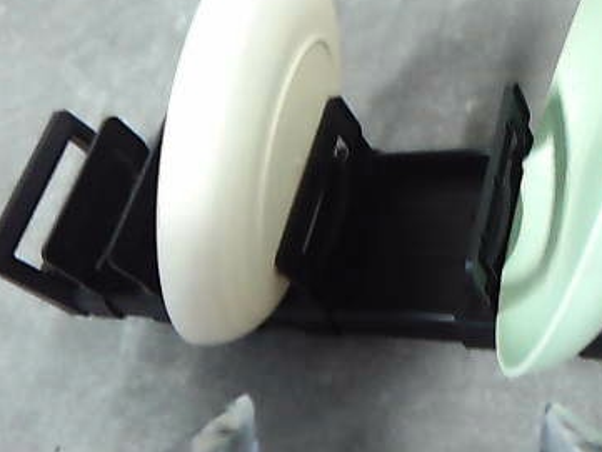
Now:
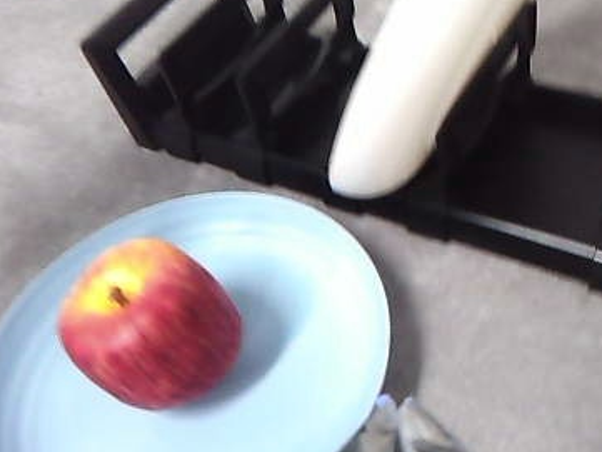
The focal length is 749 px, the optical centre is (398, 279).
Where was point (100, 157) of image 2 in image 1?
[45, 337]
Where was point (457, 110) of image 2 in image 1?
[289, 240]
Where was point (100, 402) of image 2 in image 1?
out of view
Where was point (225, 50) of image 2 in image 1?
[109, 213]
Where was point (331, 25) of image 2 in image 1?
hidden
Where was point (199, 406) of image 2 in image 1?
out of view
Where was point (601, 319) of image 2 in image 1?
[482, 373]
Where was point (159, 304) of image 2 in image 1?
out of view
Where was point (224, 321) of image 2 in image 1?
out of view
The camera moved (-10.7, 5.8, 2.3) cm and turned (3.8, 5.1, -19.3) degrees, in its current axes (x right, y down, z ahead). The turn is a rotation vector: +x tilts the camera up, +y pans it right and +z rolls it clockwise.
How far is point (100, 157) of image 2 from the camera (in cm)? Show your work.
Same point in image 1: (45, 337)
Lens distortion: small
With the camera's turn undone = (45, 337) rotated by (-3.8, -5.1, 19.3) degrees = (-48, 252)
Parallax in x = -48 - 100 = -148 px
Pixels from centre = -48 - 398 = -446 px
Depth = (focal length * move right - pixels from centre * move ahead) / parallax = (749 * (-10.7) - (-446) * 2.3) / (-148) = (-8014.3 - (-1025.8)) / (-148) = -6988.5 / (-148) = 47.2 cm
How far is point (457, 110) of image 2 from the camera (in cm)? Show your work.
Same point in image 1: (289, 240)
Lens distortion: small
With the camera's turn undone = (289, 240) rotated by (-3.8, -5.1, 19.3) degrees = (233, 243)
Parallax in x = 233 - 457 = -224 px
Pixels from centre = 233 - 398 = -165 px
Depth = (focal length * move right - pixels from centre * move ahead) / parallax = (749 * (-10.7) - (-165) * 2.3) / (-224) = (-8014.3 - (-379.5)) / (-224) = -7634.8 / (-224) = 34.1 cm
